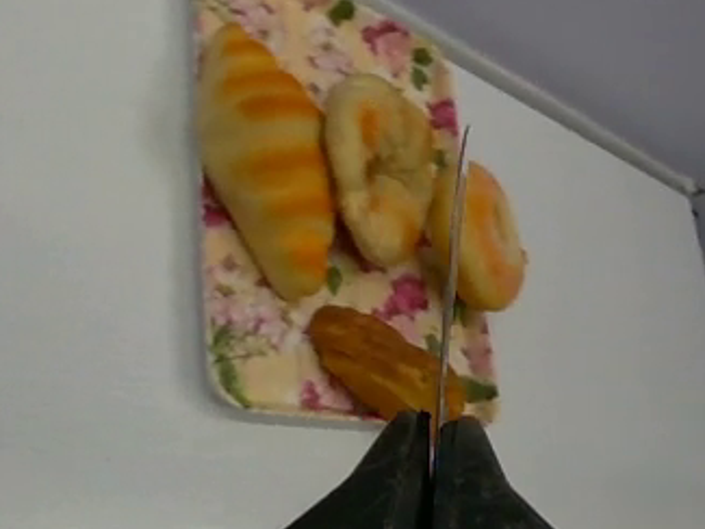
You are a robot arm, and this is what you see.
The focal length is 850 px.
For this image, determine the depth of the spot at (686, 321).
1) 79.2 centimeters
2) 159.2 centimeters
1) 79.2 centimeters

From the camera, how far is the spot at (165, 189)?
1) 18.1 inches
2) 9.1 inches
1) 18.1 inches

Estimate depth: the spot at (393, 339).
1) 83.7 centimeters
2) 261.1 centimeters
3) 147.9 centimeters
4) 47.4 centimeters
4) 47.4 centimeters

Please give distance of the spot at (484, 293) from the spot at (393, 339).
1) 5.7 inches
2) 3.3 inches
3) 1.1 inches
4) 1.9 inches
2) 3.3 inches

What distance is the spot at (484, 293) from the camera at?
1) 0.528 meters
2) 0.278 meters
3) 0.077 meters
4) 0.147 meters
1) 0.528 meters

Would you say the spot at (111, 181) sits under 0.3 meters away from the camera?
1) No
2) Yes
1) No

